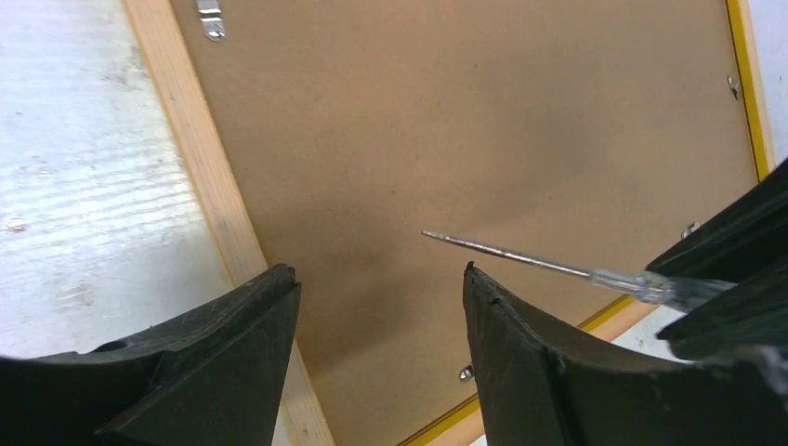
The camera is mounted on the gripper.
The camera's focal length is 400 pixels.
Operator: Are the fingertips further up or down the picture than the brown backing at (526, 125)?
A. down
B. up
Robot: A
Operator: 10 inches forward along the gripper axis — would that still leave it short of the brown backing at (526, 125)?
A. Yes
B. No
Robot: B
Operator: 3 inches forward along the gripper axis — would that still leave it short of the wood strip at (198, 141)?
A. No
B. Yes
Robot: A
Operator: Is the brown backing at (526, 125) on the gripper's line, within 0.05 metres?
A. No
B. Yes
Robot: A
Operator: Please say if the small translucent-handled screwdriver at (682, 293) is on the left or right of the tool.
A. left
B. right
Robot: B
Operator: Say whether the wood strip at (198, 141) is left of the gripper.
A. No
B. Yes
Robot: B
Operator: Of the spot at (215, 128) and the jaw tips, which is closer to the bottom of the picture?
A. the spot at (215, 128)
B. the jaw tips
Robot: B
